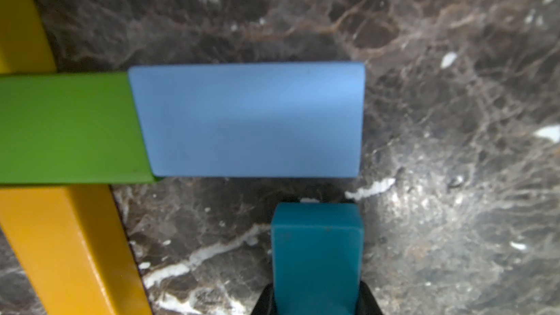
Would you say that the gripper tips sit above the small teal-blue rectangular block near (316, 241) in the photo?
no
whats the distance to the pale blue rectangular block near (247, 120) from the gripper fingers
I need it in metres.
0.072 m
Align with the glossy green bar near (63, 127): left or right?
left
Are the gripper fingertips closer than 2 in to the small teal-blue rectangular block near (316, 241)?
yes
